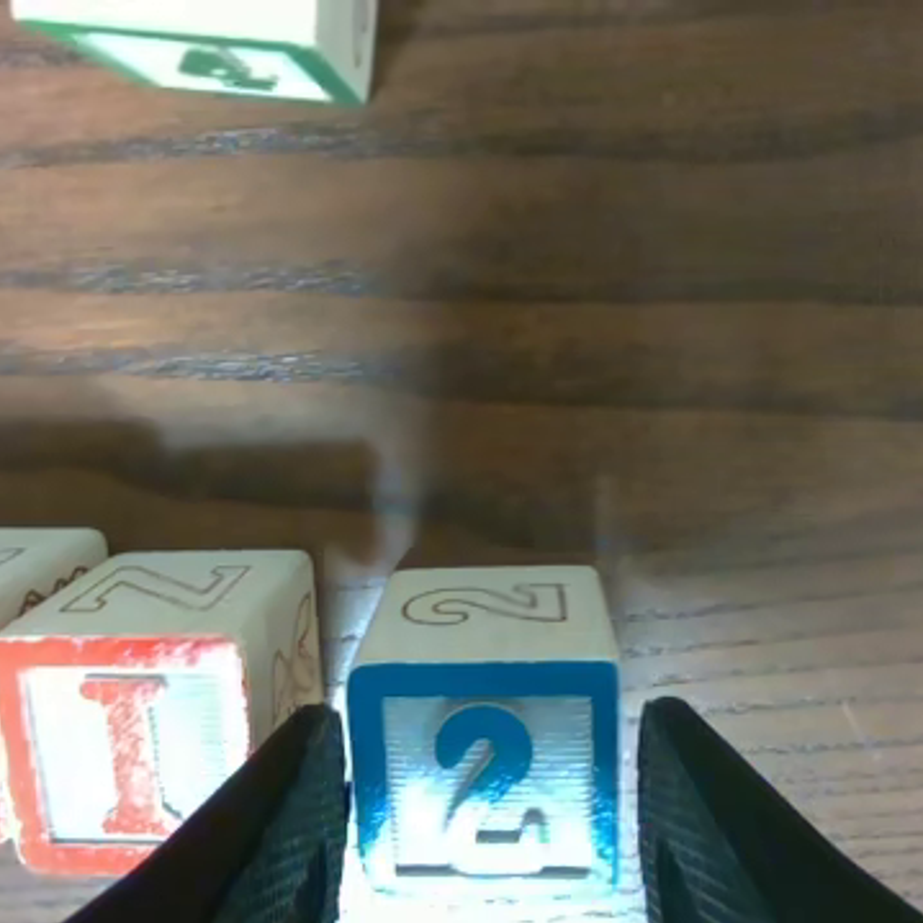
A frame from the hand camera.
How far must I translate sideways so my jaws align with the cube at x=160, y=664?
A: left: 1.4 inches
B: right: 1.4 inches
A: left: 1.4 inches
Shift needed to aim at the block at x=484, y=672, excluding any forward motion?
right: 0.0 inches, up: 0.6 inches
